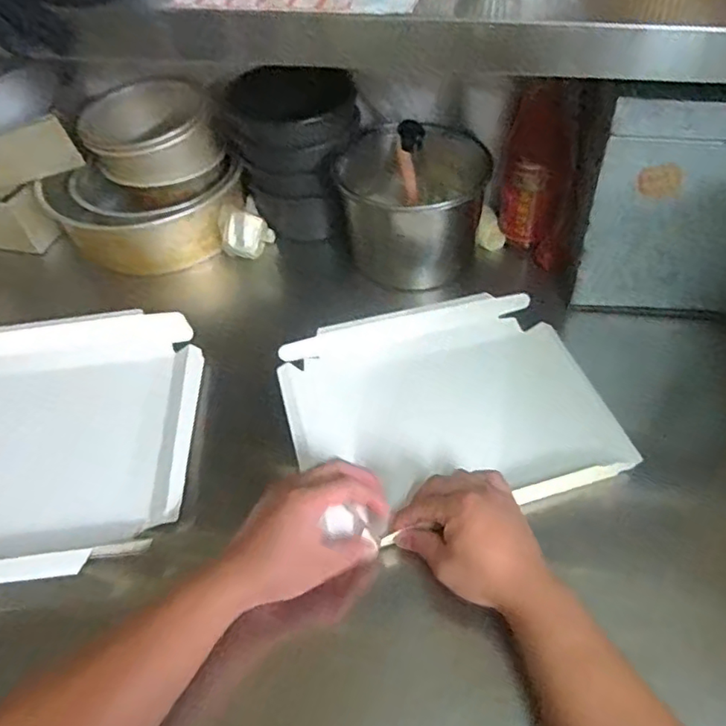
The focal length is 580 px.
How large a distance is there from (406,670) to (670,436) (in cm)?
45.4

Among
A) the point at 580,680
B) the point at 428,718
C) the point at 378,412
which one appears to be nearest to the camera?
the point at 580,680

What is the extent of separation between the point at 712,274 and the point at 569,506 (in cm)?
32.4

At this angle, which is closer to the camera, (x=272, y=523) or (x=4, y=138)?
(x=272, y=523)

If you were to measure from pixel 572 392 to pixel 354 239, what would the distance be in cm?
34.6

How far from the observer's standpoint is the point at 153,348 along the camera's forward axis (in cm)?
71.7

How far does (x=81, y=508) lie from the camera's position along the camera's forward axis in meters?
0.597

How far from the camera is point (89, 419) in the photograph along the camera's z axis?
0.657 meters

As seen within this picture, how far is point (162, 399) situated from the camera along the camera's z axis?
25.78 inches

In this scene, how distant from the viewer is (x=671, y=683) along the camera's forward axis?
0.404 meters

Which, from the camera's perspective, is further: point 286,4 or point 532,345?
point 532,345

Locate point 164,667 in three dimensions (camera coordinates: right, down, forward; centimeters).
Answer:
(-14.2, 22.3, 41.6)

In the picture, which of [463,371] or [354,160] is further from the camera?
[354,160]

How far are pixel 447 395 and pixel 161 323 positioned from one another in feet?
1.136

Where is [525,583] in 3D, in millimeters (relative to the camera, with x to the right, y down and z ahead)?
(124, 167, 408)

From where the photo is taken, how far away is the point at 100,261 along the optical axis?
85.0 cm

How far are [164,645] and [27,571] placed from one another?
14.8 cm

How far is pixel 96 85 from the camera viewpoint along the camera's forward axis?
0.857 meters

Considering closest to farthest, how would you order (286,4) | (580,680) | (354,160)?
1. (580,680)
2. (286,4)
3. (354,160)

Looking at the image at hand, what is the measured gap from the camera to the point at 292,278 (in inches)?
34.41

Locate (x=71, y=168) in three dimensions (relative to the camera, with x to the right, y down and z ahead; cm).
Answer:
(-37.6, -24.8, 85.9)

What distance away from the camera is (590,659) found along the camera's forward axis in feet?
1.174

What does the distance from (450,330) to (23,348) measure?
0.493 m
